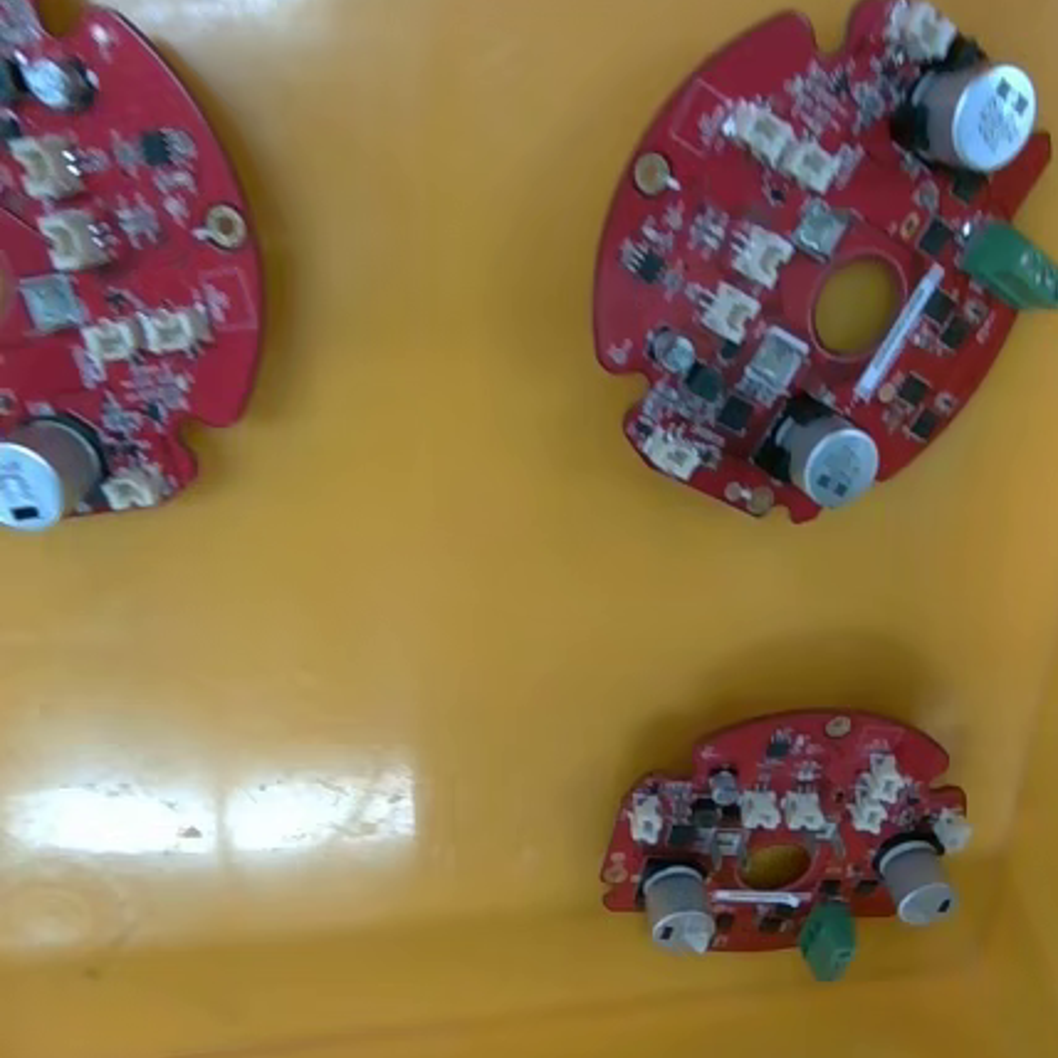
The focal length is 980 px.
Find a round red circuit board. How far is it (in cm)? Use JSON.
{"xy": [834, 794], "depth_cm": 24.0}
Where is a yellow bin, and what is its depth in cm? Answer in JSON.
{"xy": [372, 732], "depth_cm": 22.7}
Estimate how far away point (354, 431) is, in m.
0.193
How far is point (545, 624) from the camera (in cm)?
21.9
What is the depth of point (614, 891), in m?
0.255
